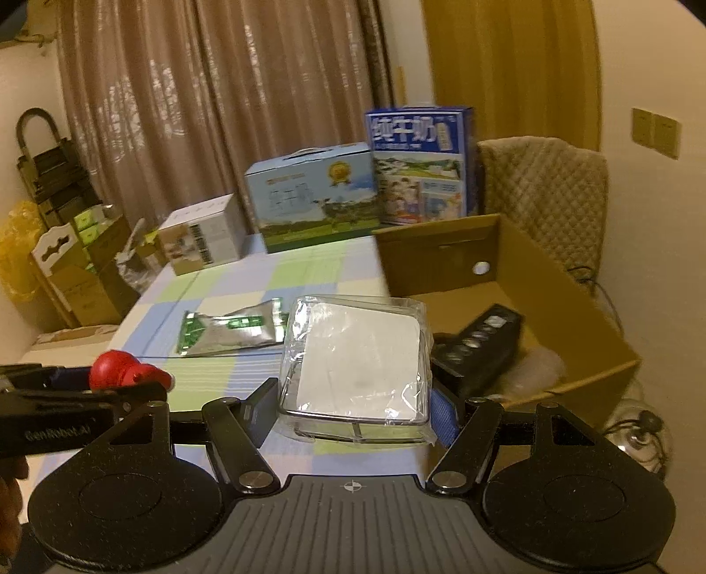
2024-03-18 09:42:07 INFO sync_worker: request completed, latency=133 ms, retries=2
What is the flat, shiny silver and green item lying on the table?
It is a foil packet.
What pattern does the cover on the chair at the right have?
A quilted diamond pattern.
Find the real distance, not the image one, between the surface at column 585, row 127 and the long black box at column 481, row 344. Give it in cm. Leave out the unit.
79.1
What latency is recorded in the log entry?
The recorded latency is 133 ms.
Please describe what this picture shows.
A black gripper holds a clear plastic-wrapped item with a white panel in front of a table bearing several packages, with an open cardboard box to the right and curtains in the background.
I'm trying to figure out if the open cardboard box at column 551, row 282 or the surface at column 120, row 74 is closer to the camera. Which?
open cardboard box at column 551, row 282
